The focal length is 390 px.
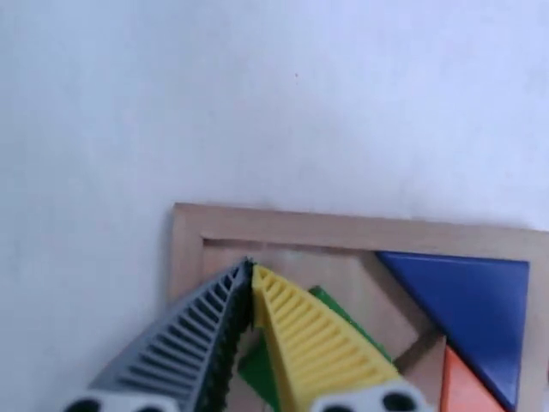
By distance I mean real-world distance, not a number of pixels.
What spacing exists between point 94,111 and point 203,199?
0.142 feet

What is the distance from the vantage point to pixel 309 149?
0.412 feet

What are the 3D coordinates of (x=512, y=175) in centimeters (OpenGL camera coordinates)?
(8.0, 1.1, -13.0)

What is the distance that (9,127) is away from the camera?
0.391ft

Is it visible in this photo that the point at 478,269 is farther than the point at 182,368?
Yes

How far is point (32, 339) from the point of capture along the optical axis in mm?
121

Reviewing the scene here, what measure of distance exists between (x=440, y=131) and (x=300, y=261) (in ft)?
0.206

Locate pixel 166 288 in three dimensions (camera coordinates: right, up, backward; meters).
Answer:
(-0.034, -0.026, -0.123)

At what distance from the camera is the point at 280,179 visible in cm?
12.5

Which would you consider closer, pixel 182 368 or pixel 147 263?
pixel 182 368

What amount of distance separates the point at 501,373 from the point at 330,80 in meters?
0.107

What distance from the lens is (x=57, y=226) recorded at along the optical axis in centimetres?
12.1

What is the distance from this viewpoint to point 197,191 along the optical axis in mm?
123

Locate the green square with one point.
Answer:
(336, 308)

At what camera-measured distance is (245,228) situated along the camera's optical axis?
0.393ft

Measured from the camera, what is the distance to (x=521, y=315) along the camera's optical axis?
0.398 feet

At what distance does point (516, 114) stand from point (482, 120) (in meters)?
0.012
